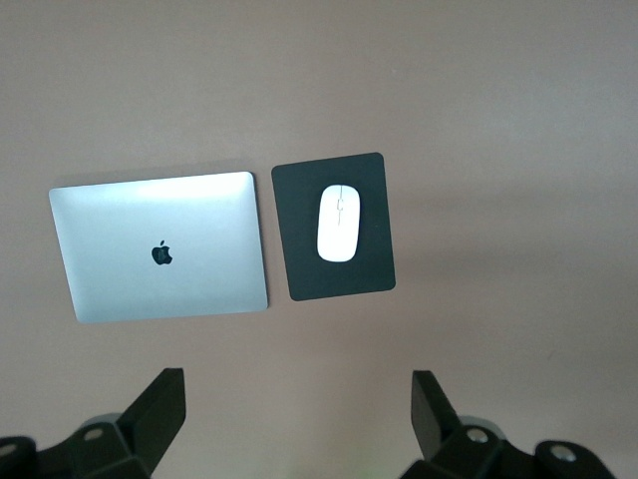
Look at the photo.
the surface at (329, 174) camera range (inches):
22.2
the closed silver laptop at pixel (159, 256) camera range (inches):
23.0
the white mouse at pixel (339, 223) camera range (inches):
21.7
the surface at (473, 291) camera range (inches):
23.6
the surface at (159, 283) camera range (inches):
23.3
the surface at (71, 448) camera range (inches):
3.9
